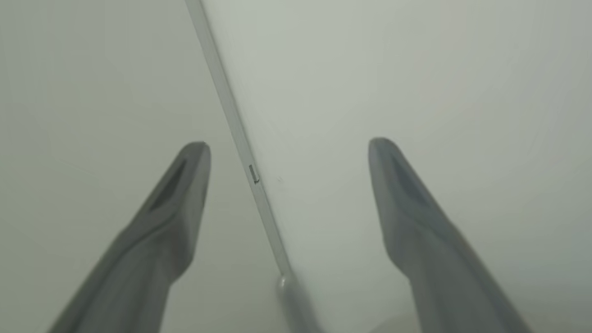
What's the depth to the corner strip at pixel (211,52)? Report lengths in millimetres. ~641 millimetres
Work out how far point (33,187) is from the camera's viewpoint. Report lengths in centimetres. ~44.9 centimetres
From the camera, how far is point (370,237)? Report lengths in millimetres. ~672 millimetres
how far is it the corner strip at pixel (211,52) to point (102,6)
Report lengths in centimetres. ~18.1 centimetres
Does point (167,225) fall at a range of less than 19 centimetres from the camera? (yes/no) yes
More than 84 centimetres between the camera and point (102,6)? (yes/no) no
